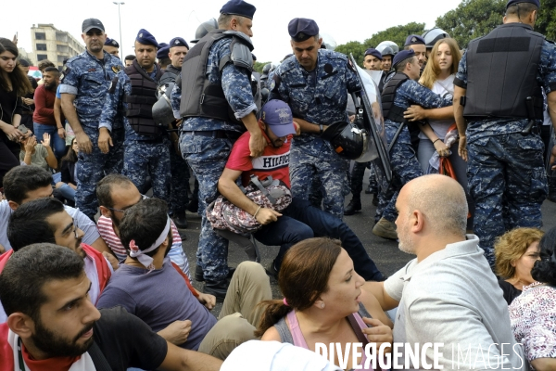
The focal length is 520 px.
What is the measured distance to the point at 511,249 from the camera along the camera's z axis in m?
2.79

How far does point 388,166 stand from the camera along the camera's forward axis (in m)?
4.62

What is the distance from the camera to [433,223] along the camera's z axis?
1.88 metres

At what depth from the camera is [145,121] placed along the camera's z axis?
17.0ft

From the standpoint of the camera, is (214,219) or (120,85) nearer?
(214,219)

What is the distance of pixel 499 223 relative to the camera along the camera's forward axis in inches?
157

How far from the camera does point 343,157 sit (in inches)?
171

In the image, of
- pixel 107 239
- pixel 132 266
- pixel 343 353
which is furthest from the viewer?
pixel 107 239

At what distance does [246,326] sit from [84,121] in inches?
153

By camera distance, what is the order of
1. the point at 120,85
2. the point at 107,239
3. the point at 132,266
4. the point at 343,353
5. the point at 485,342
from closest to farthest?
the point at 485,342 → the point at 343,353 → the point at 132,266 → the point at 107,239 → the point at 120,85

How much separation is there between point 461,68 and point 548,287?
100 inches

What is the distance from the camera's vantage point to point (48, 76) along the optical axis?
24.5ft

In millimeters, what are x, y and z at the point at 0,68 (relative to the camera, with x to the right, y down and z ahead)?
(-2476, -1046, 4668)

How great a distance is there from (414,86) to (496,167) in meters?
1.25

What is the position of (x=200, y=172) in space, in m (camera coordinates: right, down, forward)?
(-0.56, -0.10, 3.79)

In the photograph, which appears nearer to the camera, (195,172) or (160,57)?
(195,172)

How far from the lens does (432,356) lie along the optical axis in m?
1.61

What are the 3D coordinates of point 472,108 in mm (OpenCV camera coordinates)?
(1508, -594, 4066)

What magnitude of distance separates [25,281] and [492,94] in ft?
11.4

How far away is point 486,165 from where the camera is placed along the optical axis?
402cm

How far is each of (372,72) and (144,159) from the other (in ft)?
11.4

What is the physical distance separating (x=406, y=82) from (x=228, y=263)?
237 cm

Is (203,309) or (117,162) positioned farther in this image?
(117,162)
